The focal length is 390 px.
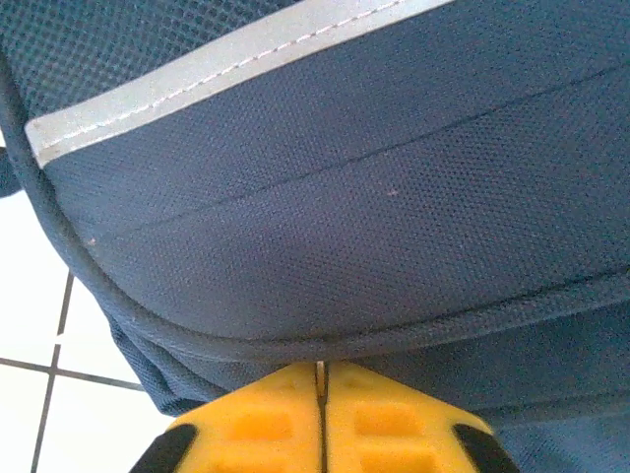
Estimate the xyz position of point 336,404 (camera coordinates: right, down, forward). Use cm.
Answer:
(0.4, 3.0, 7.0)

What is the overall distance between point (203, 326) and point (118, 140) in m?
0.050

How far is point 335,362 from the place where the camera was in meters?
0.088

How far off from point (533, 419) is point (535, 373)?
0.041ft

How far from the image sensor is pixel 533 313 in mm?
83

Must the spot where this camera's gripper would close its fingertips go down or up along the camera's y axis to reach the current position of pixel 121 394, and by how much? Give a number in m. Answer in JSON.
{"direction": "down", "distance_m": 0.037}

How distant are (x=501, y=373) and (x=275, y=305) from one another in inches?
2.42

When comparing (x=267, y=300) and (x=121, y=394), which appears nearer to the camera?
(x=267, y=300)

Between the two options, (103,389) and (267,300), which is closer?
(267,300)

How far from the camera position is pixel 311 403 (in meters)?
0.071

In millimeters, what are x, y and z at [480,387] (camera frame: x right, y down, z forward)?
(43, 38, 100)

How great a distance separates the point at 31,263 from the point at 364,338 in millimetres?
178

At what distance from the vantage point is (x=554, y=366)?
3.92 inches

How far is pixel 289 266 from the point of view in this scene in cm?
8.8

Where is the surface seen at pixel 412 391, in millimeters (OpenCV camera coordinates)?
(19, 29, 74)

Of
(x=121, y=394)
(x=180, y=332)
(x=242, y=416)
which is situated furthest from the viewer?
(x=121, y=394)

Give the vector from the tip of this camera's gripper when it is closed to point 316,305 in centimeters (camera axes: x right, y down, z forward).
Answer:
(-0.2, -2.0, -0.5)

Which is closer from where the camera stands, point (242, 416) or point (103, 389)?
point (242, 416)

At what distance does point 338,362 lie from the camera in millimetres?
88

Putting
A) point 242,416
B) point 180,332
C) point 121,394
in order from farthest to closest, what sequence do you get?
1. point 121,394
2. point 180,332
3. point 242,416

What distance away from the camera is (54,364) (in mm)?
182

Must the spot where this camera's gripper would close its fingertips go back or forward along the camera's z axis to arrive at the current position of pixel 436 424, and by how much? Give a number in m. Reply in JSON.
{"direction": "back", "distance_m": 0.030}

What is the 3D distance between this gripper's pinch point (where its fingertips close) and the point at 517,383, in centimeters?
5.1

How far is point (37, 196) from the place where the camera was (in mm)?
97

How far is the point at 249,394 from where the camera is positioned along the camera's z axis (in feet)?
0.243
